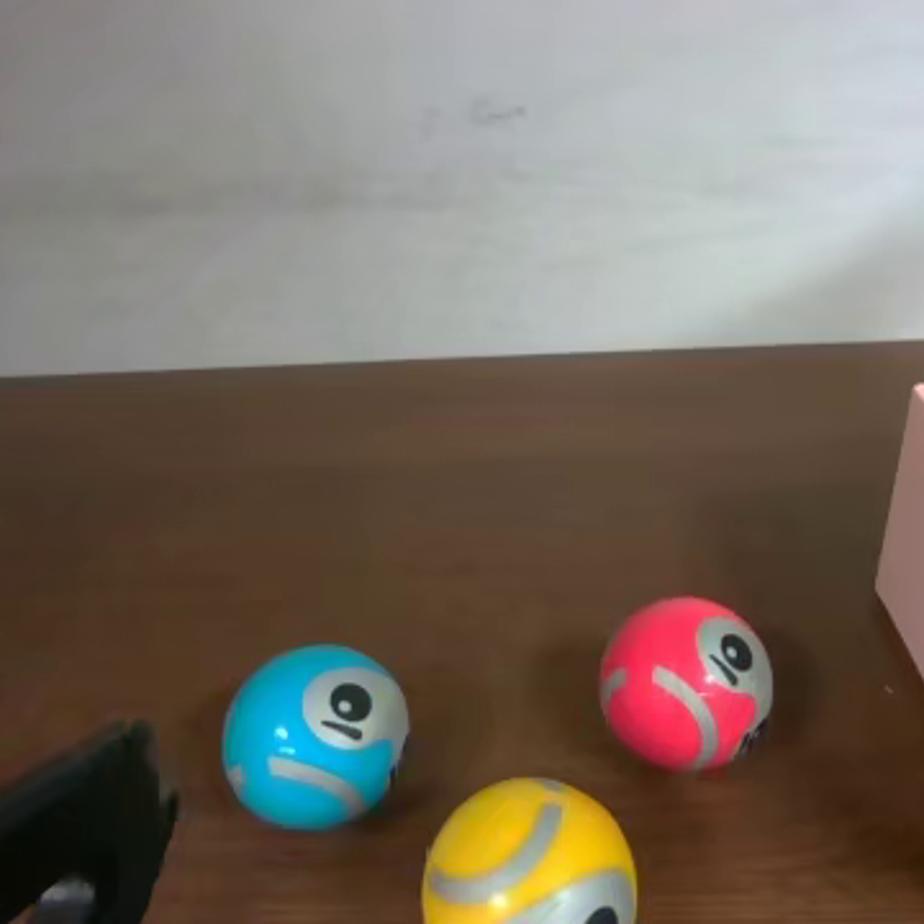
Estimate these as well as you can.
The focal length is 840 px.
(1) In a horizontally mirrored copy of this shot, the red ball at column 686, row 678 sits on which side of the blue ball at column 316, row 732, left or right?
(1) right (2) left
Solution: 2
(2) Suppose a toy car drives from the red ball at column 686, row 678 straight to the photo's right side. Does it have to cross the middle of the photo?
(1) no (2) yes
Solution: 1
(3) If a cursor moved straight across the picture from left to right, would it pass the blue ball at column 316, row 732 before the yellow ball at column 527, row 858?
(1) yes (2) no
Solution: 1
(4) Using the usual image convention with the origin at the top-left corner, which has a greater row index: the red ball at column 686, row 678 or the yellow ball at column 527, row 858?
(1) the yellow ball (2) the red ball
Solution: 1
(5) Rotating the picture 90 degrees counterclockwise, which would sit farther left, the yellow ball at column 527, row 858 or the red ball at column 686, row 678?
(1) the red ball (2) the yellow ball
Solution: 1
